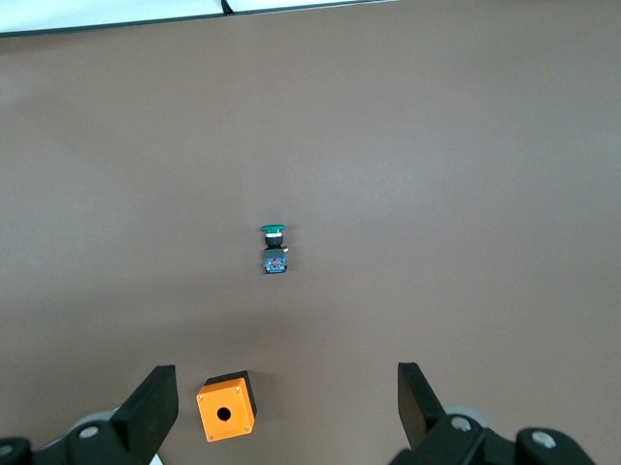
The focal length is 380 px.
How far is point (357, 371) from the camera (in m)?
0.645
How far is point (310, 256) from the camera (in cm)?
63.7
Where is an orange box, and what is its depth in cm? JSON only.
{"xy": [225, 399], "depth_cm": 58.4}
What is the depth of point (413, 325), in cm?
64.1
